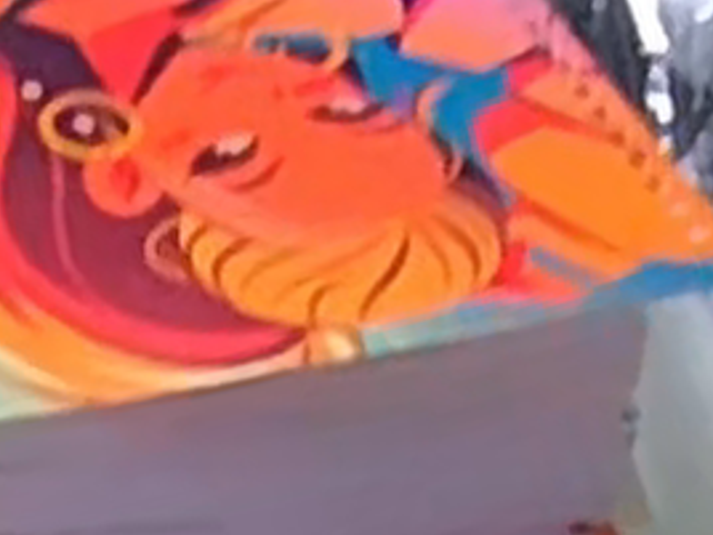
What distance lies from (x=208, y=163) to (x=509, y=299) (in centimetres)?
5.3

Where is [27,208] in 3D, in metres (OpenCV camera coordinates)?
(-0.051, -0.009, 0.308)

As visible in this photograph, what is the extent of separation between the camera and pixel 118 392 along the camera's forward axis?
0.282m

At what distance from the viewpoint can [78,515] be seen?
318 millimetres

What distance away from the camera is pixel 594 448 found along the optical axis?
336 mm

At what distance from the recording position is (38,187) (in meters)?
0.312

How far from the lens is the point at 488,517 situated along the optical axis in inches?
13.45

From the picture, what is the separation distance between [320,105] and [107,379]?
0.247ft

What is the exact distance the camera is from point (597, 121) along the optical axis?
34.6 centimetres

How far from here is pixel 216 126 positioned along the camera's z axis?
33.0 cm

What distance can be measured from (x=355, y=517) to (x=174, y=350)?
0.059m

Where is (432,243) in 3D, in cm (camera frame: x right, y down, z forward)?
(1.2, -0.4, 31.4)

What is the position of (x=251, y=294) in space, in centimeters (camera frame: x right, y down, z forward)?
(-1.6, 0.4, 30.0)

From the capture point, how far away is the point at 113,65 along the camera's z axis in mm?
338

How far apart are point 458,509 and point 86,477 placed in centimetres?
6.4

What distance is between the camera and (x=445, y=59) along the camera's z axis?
353 mm
